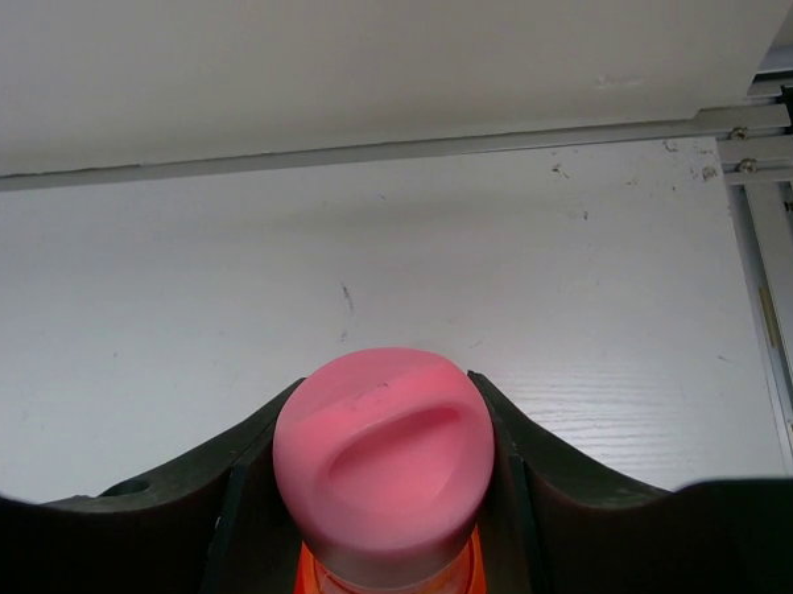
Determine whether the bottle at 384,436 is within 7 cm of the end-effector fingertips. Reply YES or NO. YES.
